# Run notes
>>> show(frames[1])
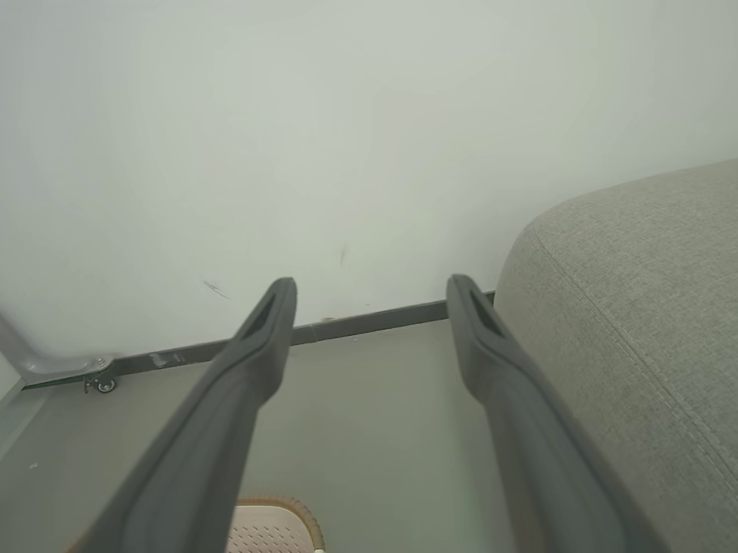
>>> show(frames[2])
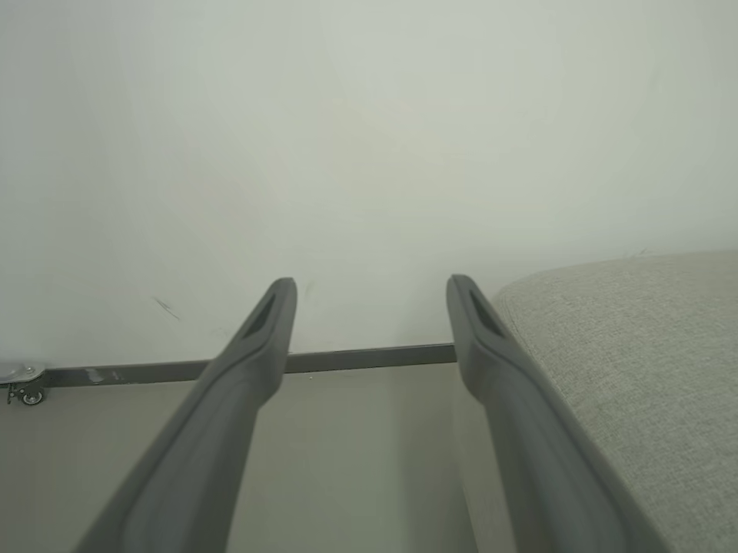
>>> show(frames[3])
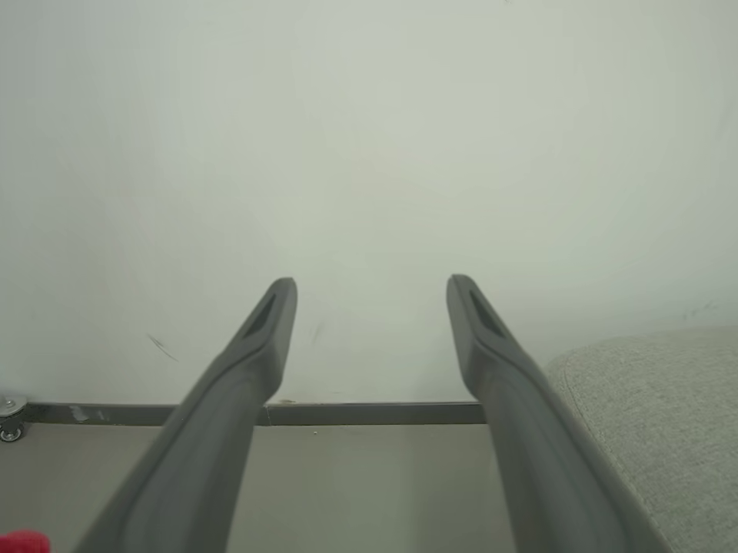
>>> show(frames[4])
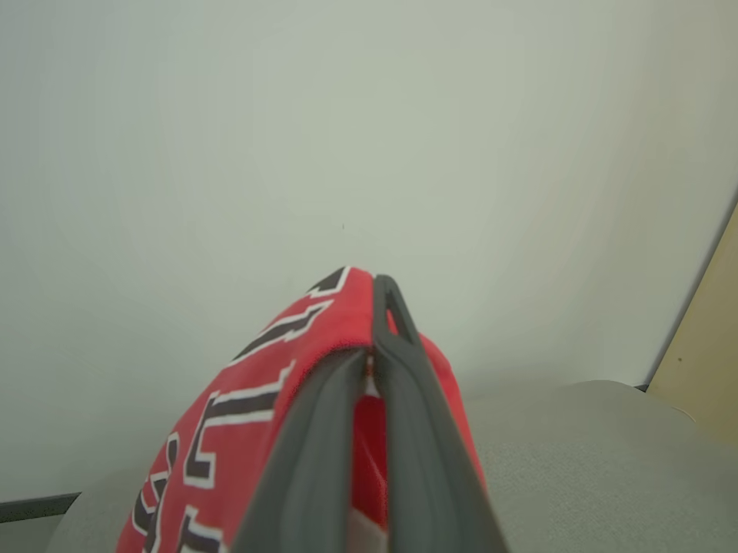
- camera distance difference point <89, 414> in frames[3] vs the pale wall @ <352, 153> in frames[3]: 19 cm.
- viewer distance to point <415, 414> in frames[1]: 63 cm.
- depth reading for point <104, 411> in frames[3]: 68 cm.
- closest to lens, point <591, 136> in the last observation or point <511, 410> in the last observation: Point <511, 410> in the last observation.
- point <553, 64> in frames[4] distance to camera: 69 cm.
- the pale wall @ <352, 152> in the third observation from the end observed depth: 58 cm.
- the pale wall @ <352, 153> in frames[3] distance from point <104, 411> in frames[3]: 66 cm.
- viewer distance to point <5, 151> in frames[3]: 50 cm.
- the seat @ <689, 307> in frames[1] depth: 24 cm.
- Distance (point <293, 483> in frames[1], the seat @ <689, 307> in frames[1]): 55 cm.
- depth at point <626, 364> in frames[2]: 26 cm.
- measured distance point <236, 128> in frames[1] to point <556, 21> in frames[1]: 48 cm.
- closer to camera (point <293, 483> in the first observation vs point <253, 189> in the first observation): Point <293, 483> in the first observation.
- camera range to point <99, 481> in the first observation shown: 63 cm.
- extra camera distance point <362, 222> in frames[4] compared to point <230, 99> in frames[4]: 13 cm.
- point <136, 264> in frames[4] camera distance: 57 cm.
